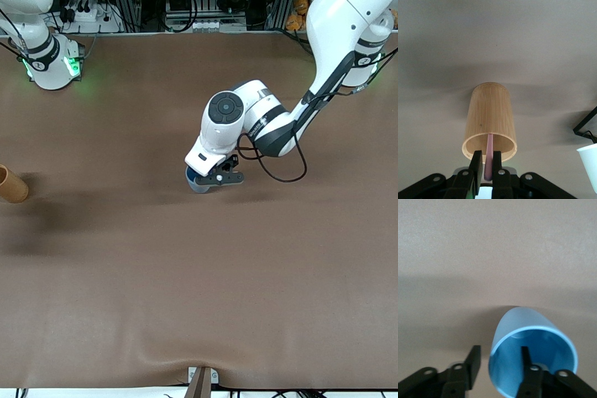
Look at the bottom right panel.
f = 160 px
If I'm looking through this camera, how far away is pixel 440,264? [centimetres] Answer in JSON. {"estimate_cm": 22.2}
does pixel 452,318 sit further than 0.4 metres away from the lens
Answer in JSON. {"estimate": false}
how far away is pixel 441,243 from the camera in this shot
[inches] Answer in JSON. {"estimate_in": 8.5}
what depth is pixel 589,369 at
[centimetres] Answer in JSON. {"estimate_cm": 25.2}
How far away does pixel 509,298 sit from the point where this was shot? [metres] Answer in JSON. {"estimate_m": 0.230}
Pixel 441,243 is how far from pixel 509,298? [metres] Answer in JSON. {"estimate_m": 0.117}
